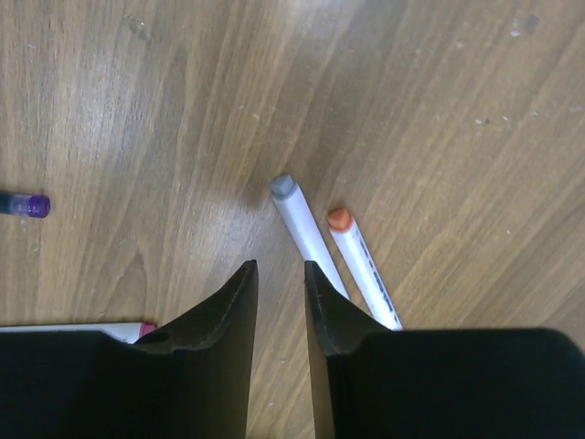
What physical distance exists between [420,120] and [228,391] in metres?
0.134

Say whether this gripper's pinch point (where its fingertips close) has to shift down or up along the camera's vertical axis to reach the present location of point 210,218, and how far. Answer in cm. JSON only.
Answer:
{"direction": "up", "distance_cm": 2.1}

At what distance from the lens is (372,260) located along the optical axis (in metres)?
0.193

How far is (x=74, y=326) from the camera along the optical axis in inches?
7.69

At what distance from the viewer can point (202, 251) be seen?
0.182 metres

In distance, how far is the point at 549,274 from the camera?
0.214m

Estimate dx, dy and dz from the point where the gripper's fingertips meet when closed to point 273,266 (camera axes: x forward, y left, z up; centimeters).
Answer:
(4.2, 0.5, -0.4)

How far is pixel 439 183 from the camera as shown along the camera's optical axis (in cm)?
17.6

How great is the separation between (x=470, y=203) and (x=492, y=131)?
38 mm

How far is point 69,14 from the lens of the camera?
5.04 inches

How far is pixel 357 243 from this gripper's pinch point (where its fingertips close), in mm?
49

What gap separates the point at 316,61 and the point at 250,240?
8.9 cm

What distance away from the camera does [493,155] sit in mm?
172

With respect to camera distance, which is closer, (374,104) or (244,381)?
(244,381)

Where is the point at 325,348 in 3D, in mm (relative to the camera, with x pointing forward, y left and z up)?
(61, -5, -22)

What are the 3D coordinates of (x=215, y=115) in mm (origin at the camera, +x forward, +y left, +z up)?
(150, 33, 44)

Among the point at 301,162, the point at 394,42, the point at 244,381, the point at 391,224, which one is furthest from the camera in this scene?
the point at 391,224

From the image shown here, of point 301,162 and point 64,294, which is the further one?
point 64,294

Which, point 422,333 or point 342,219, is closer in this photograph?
point 422,333

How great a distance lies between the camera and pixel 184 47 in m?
0.137

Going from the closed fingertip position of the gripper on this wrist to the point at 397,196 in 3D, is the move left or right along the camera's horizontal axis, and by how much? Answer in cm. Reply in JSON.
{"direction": "right", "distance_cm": 5.7}

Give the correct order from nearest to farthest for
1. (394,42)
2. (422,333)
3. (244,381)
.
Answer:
(422,333), (244,381), (394,42)

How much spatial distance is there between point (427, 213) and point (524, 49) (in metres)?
0.082

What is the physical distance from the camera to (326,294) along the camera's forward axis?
0.340 feet

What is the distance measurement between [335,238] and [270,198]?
3.8cm

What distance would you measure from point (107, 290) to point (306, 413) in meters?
0.164

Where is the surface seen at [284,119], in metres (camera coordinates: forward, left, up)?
(0.154, 0.004, 0.044)
